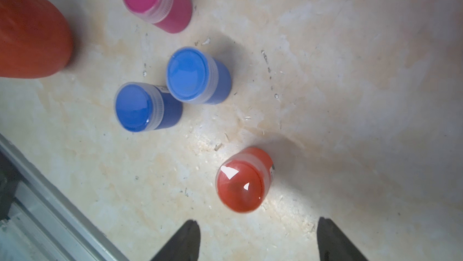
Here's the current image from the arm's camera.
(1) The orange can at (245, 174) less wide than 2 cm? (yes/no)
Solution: No
